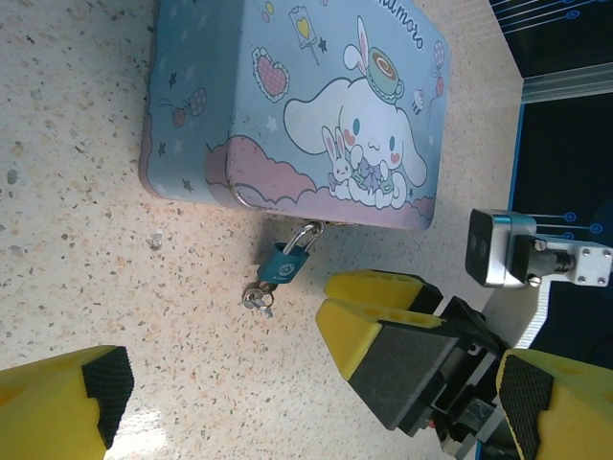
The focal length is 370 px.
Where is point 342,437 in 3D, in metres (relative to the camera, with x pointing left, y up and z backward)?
(-0.031, -0.182, -0.324)

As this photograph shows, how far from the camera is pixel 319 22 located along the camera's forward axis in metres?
0.155

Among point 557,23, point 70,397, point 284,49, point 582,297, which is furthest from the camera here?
point 582,297

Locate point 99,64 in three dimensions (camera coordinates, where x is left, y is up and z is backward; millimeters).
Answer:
(91, 72, -162)

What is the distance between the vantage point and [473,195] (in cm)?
53.6

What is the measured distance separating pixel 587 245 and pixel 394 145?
0.110m

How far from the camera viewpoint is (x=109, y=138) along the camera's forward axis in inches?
6.57

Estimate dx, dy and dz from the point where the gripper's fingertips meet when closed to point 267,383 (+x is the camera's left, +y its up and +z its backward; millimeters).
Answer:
(28, -70, -159)

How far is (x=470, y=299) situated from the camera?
0.558 metres

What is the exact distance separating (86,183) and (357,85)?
13.1cm

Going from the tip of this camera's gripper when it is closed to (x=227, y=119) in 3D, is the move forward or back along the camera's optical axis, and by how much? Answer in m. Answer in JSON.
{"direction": "forward", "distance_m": 0.036}

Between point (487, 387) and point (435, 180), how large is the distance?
0.127m

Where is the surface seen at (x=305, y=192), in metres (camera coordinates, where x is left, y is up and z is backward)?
(0.001, 0.016, -0.156)

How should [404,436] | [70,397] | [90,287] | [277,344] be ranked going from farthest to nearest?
[404,436] → [277,344] → [90,287] → [70,397]

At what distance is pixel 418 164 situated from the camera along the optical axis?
9.06 inches

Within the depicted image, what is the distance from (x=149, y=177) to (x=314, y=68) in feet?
0.290

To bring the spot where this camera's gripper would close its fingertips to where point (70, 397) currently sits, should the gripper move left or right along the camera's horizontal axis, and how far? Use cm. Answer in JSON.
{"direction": "left", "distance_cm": 4.8}

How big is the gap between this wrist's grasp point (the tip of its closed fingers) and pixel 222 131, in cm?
8.4

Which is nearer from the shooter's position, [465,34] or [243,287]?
[243,287]

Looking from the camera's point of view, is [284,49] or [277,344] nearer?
[284,49]

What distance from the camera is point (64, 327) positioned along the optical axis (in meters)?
0.158

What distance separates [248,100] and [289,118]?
2.1 cm

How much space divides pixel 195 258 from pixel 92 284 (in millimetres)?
53

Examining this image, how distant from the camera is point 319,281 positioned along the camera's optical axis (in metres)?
0.286

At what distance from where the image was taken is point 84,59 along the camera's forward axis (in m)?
0.157

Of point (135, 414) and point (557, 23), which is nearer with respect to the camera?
point (135, 414)

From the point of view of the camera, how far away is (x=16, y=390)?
2.75 inches
